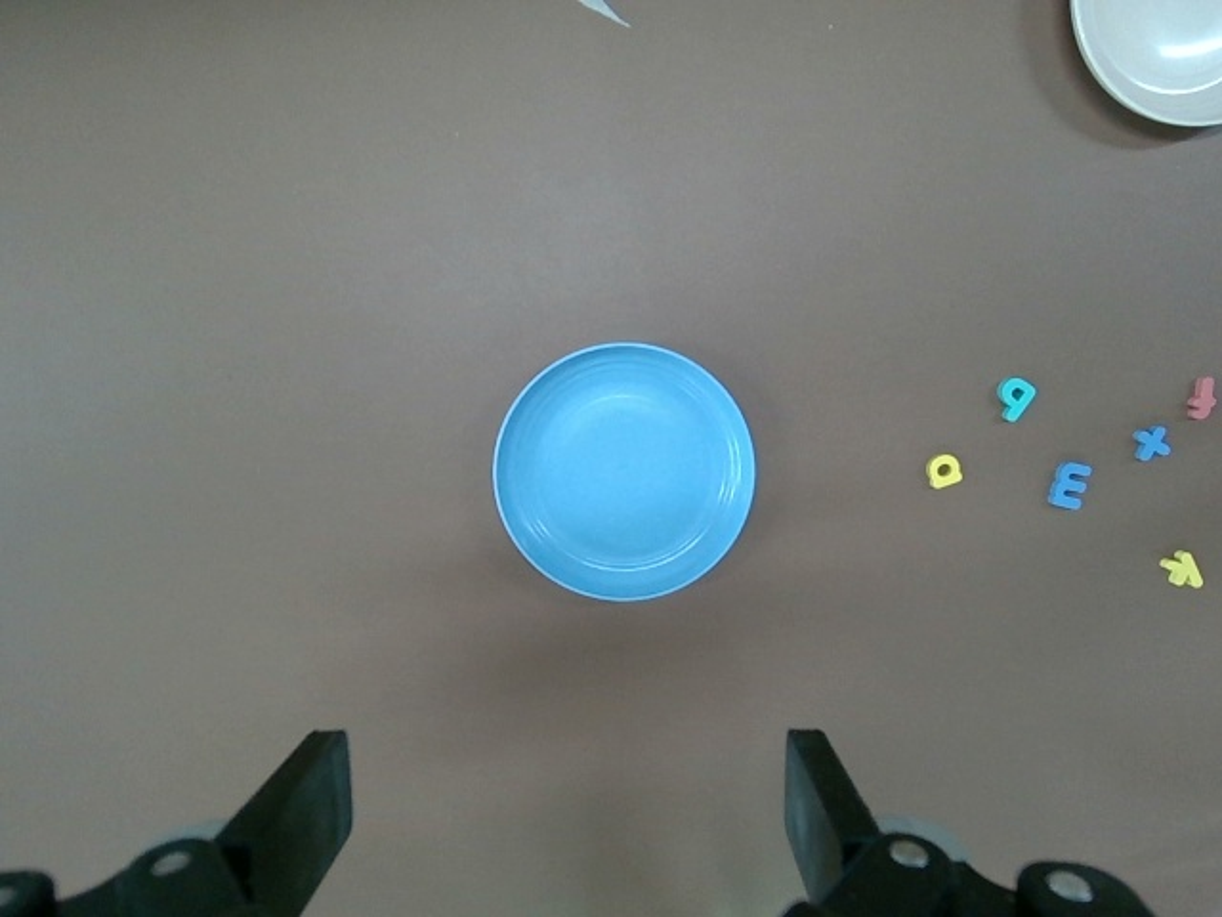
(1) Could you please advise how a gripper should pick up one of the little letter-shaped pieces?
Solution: Close the fingers gently on opposite sides of the piece, keeping them low to the surface because it is small.
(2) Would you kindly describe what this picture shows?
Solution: An empty blue plate sits on a brownish-grey surface, with small colourful letter- and number-like pieces to its right, part of a white dish in the top right corner, and two black gripper fingers at the bottom.
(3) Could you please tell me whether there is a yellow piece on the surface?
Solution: Yes, there is.
(4) Give the depth of the bare blue plate at column 625, row 472 relative to the camera.
Solution: Depth: 57.5 centimetres.
(5) Does the bare blue plate at column 625, row 472 have a width larger than 35 centimetres?
Solution: nope
